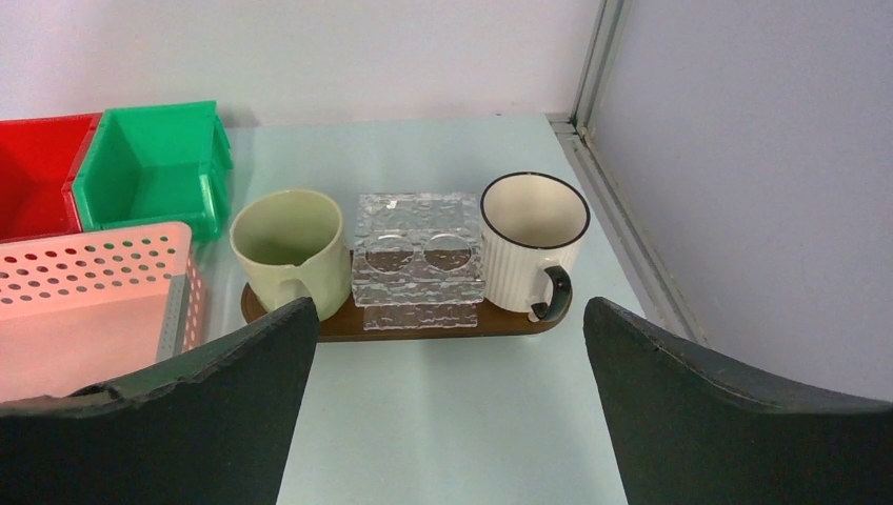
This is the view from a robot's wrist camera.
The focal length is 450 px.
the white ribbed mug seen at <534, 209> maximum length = 12 cm
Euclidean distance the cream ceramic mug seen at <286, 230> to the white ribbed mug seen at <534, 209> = 22 cm
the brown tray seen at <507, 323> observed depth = 41 cm
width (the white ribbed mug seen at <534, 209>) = 7 cm
